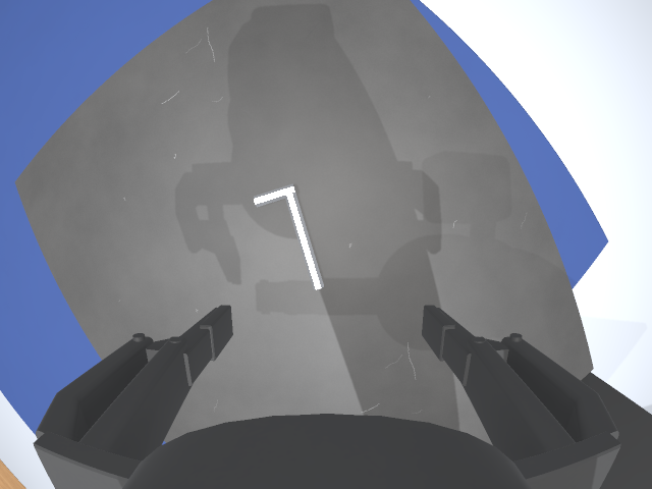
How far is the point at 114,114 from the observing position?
0.576 feet

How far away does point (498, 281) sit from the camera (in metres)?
0.185

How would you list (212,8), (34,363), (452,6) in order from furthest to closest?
1. (452,6)
2. (34,363)
3. (212,8)

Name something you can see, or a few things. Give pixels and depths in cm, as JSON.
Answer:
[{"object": "hex key", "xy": [299, 228], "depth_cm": 17.7}]

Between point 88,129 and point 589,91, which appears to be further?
point 589,91

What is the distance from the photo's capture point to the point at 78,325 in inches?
7.59

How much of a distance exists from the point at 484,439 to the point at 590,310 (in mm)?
1058

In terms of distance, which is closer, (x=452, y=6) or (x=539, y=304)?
(x=539, y=304)

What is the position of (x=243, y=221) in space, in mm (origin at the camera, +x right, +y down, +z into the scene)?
(-46, -13, 182)

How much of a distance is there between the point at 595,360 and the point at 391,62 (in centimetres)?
132.7

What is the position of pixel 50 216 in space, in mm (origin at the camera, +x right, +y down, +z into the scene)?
(-197, -20, 183)

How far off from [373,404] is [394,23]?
235 mm

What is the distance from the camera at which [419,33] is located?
0.169 meters

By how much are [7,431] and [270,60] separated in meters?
2.156

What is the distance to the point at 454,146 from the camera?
177 mm

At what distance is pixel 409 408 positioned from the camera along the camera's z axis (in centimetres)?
19.5

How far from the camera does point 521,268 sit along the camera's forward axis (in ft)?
0.604

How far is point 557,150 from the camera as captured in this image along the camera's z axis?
83.6cm
